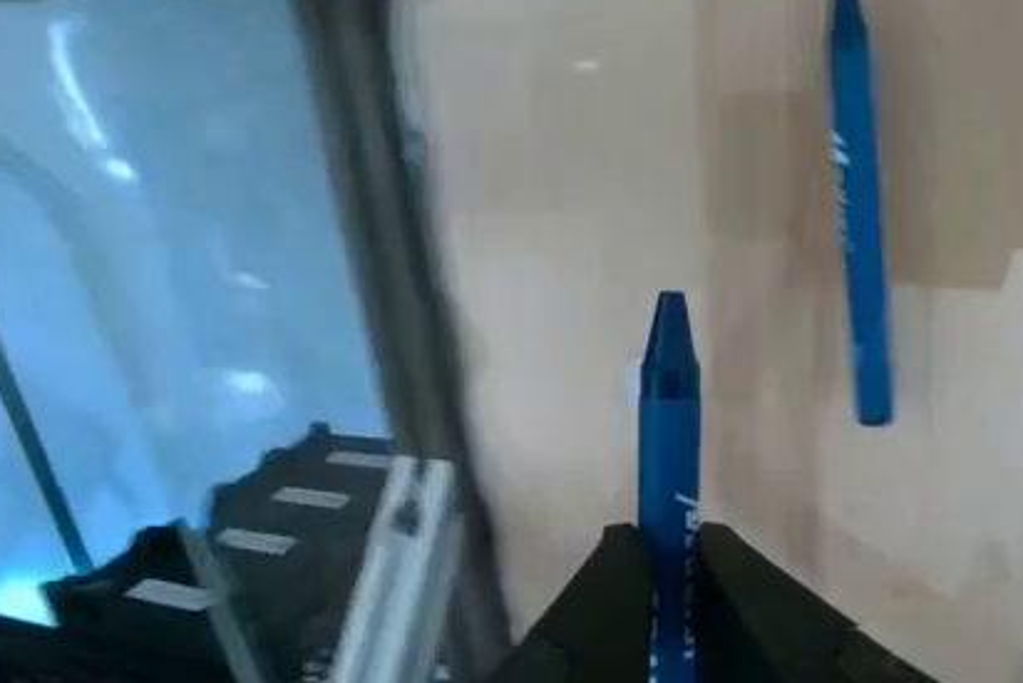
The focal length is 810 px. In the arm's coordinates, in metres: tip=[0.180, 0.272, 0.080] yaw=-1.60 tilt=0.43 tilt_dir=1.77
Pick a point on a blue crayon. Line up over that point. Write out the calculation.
Blue crayon: at (671, 443)
Spot straight below the gripper: (804, 344)
Error right in the picture ≈ -0.001 m
Error up in the picture ≈ 0.019 m (as if seen from straight overhead; perspective puts the point's pixel below the landing spot)
Picture right, in the arm's axes = (cos(yaw), sin(yaw)) = (cos(-1.60), sin(-1.60)) = (-0.029, -1.000)
Picture up, in the arm's axes = (-sin(yaw), cos(yaw)) = (1.000, -0.029)
Move = error right × picture right + error up × picture up = -0.001 × (-0.029, -1.000) + 0.019 × (1.000, -0.029) = (0.019, 0.000) m
Target = tip + move = (0.180, 0.272) + (0.019, 0.000) = (0.199, 0.272) m
Distance to move = √(0.019² + 0.000²) = 0.019 m
Lined up already (within 0.02 m)? 0.019 < 0.02, so yes
